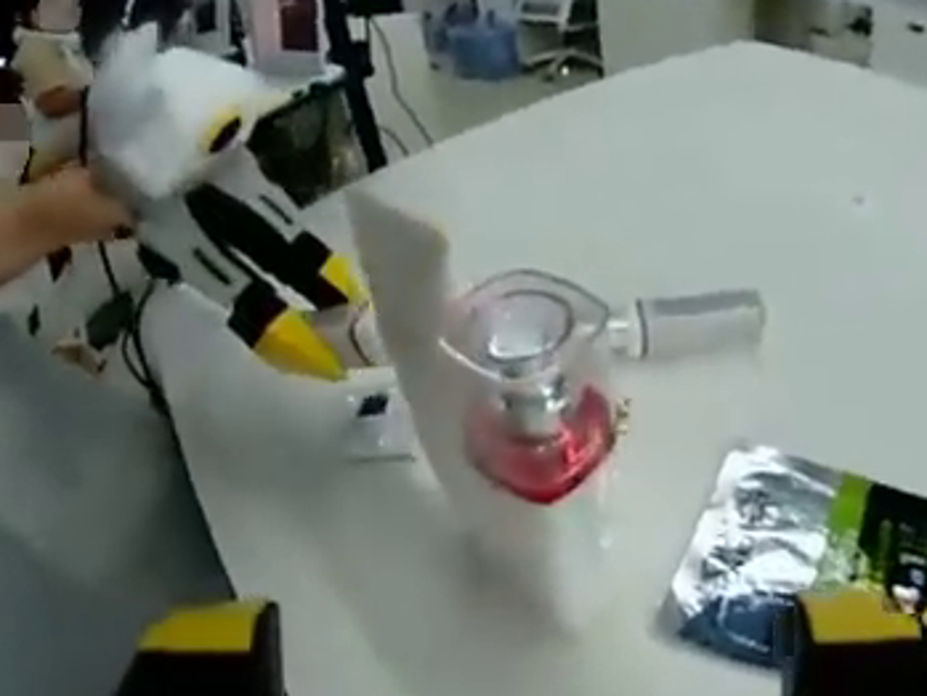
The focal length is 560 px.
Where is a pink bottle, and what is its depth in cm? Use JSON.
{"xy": [529, 330], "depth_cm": 13.4}
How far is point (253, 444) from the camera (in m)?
0.342
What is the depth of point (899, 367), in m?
0.308
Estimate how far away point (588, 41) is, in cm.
309.9
